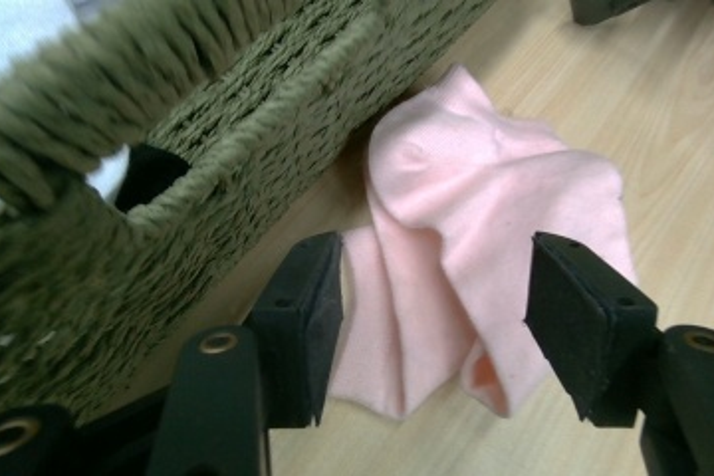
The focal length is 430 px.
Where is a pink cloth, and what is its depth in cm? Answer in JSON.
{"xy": [480, 183], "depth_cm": 17.8}
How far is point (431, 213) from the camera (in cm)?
17.3
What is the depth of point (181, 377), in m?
0.060
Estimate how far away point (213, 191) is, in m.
0.107
